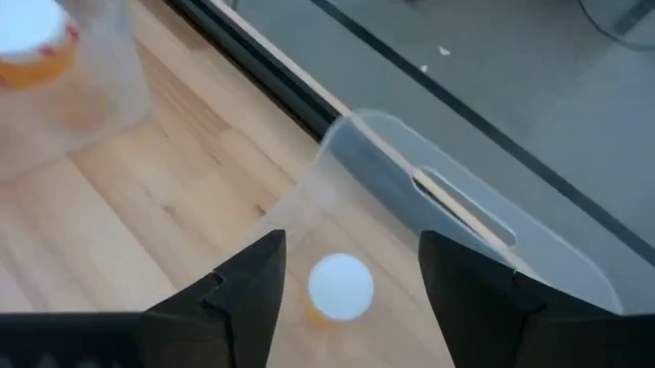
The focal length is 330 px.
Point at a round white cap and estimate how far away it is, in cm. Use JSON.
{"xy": [340, 284], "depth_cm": 12.4}
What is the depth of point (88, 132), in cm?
21.3
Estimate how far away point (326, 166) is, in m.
0.22
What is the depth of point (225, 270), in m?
0.07
